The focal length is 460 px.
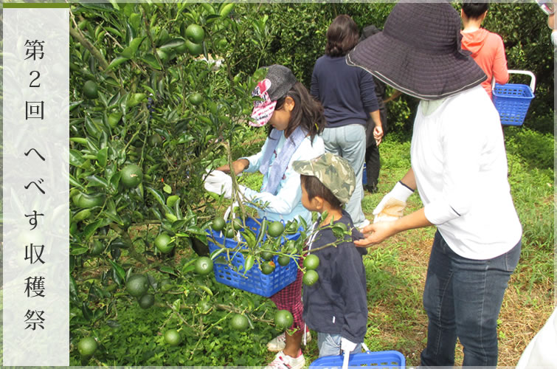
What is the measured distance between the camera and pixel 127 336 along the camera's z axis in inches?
106

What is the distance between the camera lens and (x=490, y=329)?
189 centimetres

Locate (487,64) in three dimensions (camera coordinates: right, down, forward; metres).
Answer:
(1.73, -0.99, 3.83)

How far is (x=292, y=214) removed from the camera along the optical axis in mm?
2451

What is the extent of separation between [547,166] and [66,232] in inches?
228

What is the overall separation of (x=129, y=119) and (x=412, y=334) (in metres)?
2.37

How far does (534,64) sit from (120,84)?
262 inches

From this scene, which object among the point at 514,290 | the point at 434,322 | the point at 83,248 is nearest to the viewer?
the point at 83,248

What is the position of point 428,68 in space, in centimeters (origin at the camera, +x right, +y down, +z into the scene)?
(53, -41, 163)

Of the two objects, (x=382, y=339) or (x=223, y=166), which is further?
(x=382, y=339)

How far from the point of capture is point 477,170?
5.48ft

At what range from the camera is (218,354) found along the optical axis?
8.43ft

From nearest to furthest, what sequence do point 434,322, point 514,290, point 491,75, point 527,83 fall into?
1. point 434,322
2. point 514,290
3. point 491,75
4. point 527,83

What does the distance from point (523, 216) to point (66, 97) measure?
13.4 ft

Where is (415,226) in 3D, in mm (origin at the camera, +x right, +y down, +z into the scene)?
(535, 163, 1804)

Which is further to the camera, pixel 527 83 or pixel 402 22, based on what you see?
pixel 527 83

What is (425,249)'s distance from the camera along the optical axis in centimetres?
393

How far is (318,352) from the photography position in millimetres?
2756

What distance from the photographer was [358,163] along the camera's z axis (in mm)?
3875

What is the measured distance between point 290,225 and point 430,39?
82 cm

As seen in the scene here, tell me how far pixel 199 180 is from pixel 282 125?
33.7 inches

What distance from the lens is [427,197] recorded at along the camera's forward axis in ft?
6.27

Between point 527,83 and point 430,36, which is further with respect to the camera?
point 527,83
